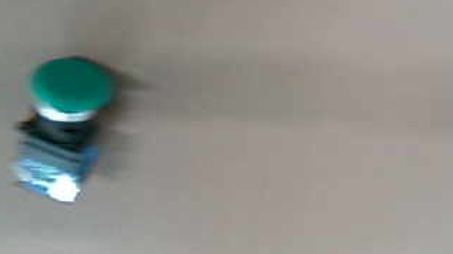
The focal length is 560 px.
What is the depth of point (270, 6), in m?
0.27
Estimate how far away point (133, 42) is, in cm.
28.6
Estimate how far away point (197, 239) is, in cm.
35.0
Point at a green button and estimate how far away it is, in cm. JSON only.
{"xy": [69, 83], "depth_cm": 28.0}
